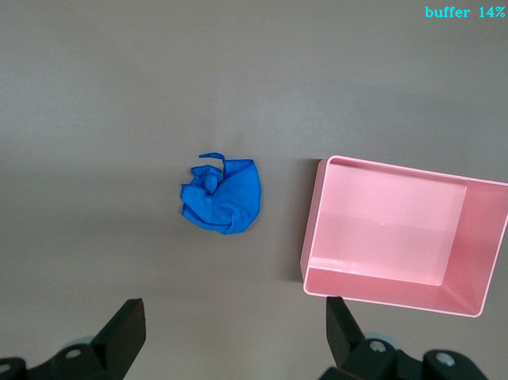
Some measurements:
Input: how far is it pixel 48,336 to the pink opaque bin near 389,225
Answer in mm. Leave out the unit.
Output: 743
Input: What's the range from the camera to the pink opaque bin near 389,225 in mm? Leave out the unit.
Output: 613
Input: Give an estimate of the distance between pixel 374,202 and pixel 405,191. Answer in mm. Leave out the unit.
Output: 66
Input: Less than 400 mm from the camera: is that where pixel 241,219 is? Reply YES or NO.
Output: NO
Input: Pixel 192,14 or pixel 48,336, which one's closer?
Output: pixel 192,14
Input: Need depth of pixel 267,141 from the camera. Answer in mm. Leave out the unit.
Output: 589
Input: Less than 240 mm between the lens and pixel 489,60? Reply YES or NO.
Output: NO
